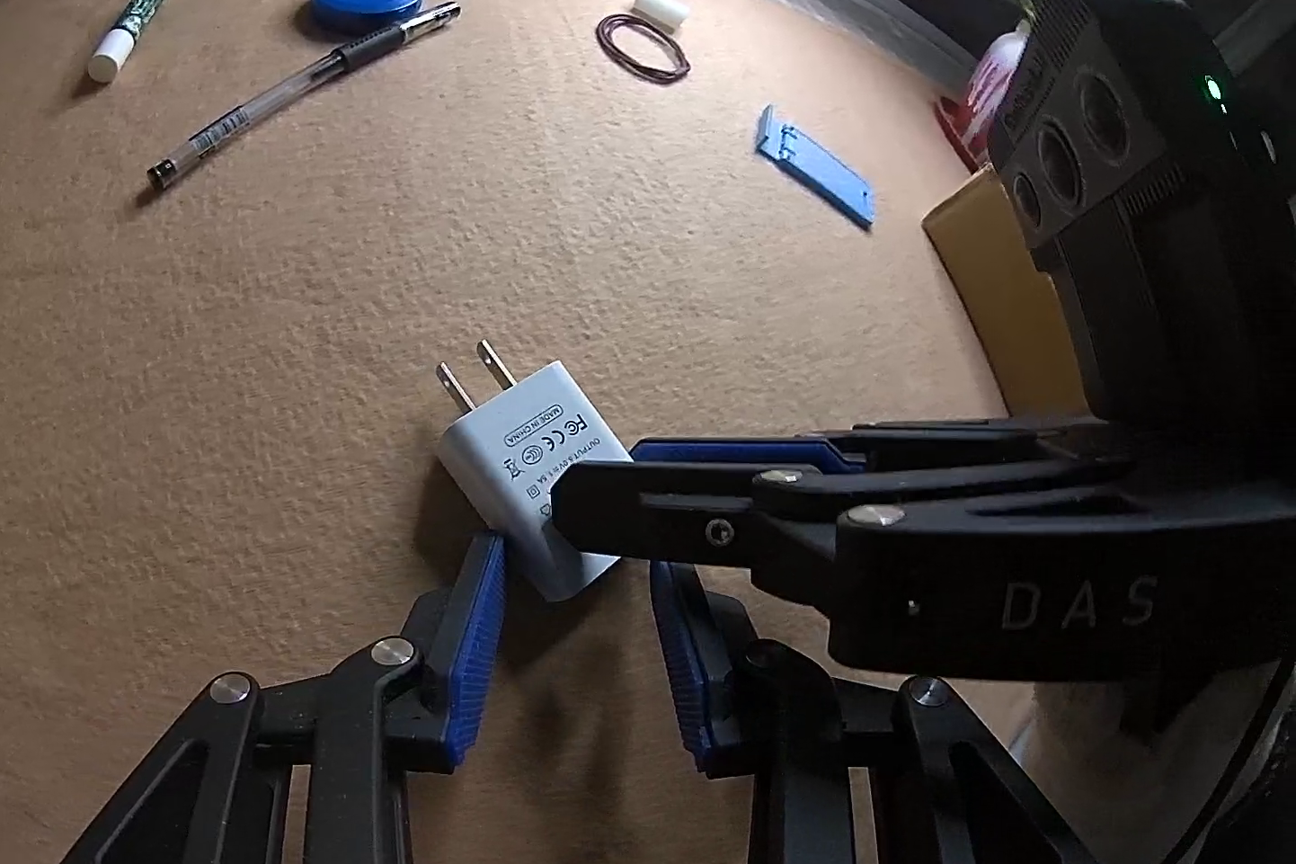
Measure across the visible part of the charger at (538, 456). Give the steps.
True size ≈ 3.6 cm
Edges: (473, 504), (598, 412)
Size in pixels = √((598 - 473)² + (504 - 412)²) = 155 px
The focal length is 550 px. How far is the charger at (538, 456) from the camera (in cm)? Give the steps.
Depth = focal length × true size / size in pixels = 550 × 3.6 / 155 = 12.8 cm
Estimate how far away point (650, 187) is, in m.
0.20
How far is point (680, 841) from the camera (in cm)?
11.9
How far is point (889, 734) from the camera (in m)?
0.06
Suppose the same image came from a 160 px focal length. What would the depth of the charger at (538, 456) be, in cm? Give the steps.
Depth = focal length × true size / size in pixels = 160 × 3.6 / 155 = 3.7 cm
